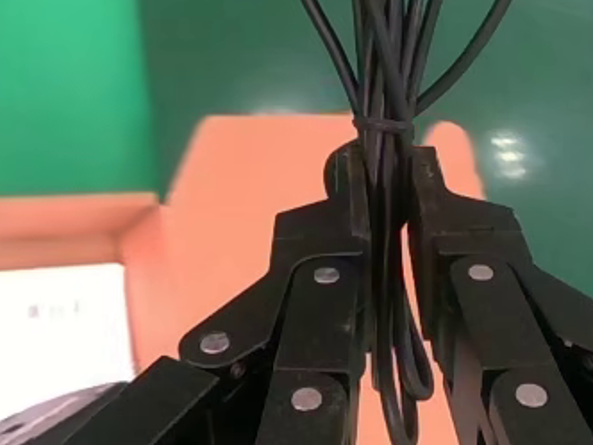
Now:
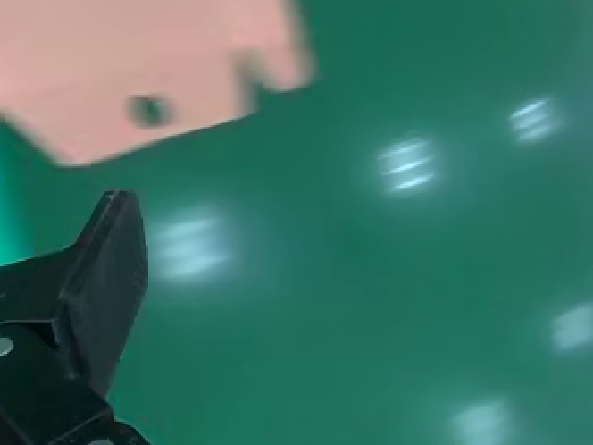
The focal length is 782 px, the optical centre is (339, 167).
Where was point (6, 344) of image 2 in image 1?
on the gripper
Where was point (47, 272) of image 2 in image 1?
on the gripper
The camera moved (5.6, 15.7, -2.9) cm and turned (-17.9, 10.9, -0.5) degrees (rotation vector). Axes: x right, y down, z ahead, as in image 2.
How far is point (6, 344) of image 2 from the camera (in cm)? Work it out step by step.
Same point in image 1: it moves with the camera, so can't triangulate
Estimated depth ≈ 10.1 cm
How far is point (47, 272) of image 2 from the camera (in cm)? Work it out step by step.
Same point in image 1: it moves with the camera, so can't triangulate
Estimated depth ≈ 11.8 cm
